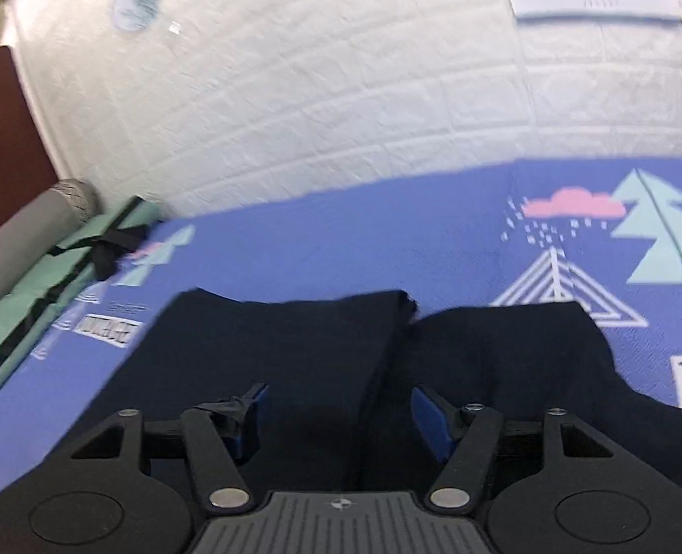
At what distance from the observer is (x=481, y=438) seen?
0.075 m

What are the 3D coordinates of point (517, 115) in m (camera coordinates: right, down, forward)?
(0.181, -0.170, 0.334)

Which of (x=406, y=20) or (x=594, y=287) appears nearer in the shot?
(x=594, y=287)

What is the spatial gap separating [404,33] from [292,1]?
136 millimetres

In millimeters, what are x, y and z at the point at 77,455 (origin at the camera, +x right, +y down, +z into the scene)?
(-58, 38, 60)

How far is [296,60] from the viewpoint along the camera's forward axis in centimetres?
39.4

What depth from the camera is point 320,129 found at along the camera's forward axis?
443 mm

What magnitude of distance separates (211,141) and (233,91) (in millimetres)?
96

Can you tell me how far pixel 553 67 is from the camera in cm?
28.6

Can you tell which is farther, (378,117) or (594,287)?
(378,117)

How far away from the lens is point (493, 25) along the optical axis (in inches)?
11.25

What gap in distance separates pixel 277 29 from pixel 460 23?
0.210m

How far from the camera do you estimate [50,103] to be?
614 millimetres

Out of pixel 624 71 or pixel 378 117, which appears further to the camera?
pixel 378 117

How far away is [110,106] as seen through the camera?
0.554 metres

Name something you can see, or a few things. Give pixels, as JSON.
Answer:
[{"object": "green mat", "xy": [39, 301]}]

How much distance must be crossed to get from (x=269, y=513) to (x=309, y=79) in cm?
44.7

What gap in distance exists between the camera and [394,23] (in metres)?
0.325
